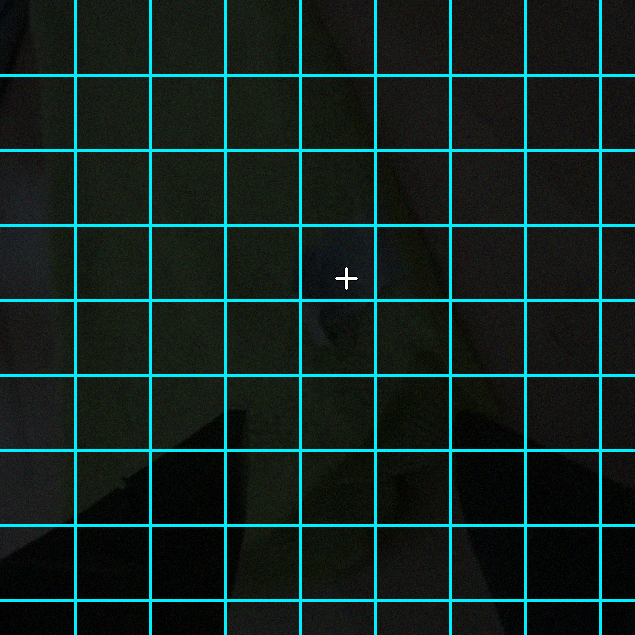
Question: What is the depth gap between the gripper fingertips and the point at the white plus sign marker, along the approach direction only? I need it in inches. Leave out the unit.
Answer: 1.8

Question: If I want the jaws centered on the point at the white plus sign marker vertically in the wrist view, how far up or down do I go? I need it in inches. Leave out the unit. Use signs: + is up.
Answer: +0.7

